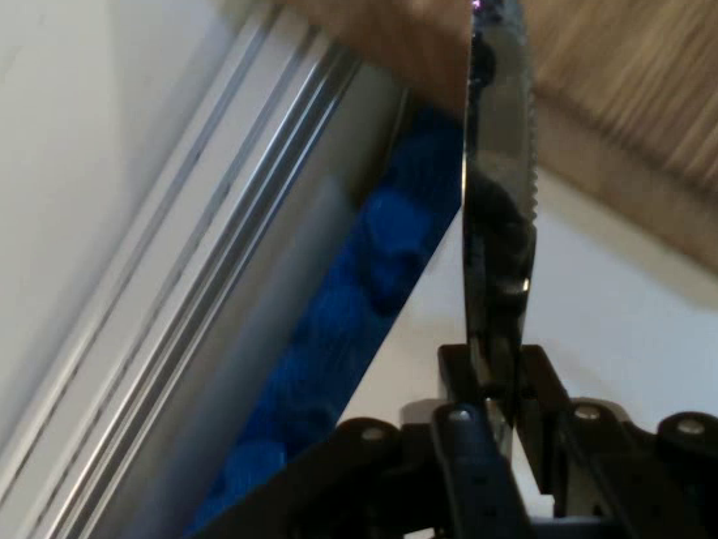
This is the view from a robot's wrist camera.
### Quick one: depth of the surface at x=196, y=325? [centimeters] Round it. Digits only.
51

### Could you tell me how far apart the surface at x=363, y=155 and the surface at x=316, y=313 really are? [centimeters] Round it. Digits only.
14

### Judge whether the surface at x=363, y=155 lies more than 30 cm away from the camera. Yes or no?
yes

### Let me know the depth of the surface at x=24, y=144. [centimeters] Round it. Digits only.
47

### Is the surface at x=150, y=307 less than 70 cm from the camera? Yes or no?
yes

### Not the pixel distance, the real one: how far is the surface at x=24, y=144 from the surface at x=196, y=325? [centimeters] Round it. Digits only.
15

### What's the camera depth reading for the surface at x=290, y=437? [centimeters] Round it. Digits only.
67

